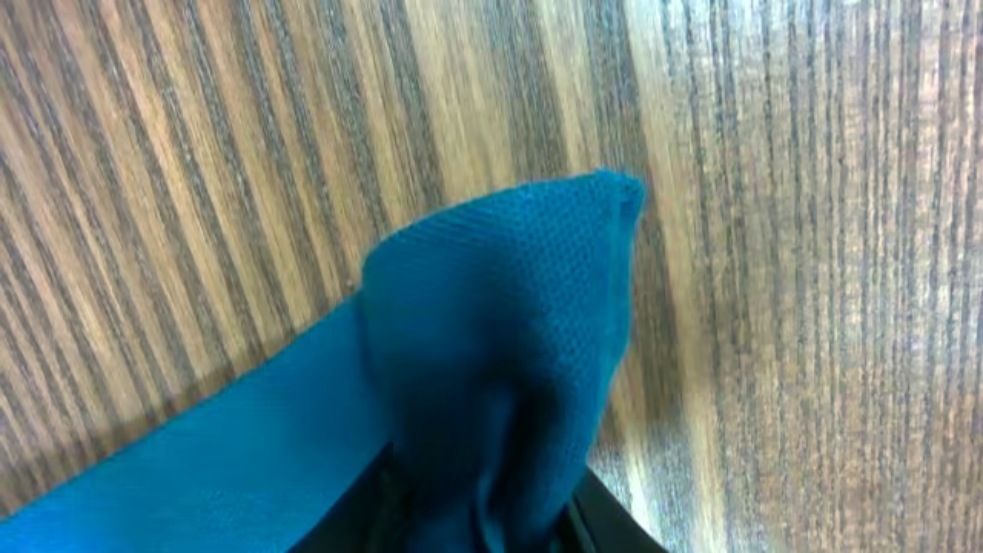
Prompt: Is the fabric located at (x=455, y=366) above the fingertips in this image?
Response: yes

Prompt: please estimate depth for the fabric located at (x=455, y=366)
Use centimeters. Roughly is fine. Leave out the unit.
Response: 8

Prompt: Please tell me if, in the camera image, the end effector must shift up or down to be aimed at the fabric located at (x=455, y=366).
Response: up

